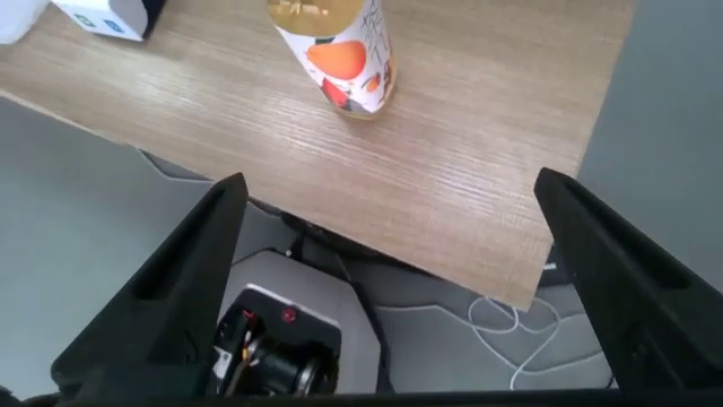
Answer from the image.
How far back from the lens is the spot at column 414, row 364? 36.9 inches
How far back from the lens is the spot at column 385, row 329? 38.2 inches
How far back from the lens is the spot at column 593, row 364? 33.4 inches
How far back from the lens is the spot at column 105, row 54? 16.8 inches
